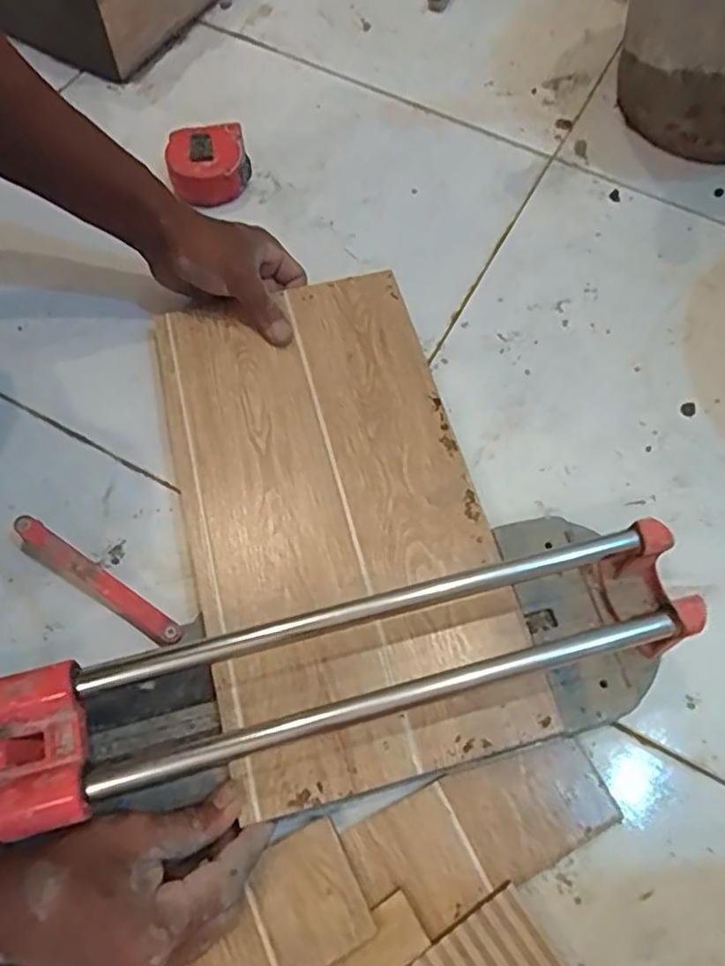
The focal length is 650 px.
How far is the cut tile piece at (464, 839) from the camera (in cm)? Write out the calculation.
Edge pixels: (366, 898), (593, 766)
Physical size ≈ 16.7 cm
Apparent size = √((593 − 366)² + (898 − 766)²) = 263 px
Distance = focal length × physical size ÷ apparent size = 650 × 16.7 ÷ 263 = 41.3 cm
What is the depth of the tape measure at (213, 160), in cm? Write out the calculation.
Edge pixels: (165, 163), (251, 164)
Physical size ≈ 8.2 cm
Apparent size = √((251 − 165)² + (164 − 163)²) = 86 px
Distance = focal length × physical size ÷ apparent size = 650 × 8.2 ÷ 86 = 62.0 cm
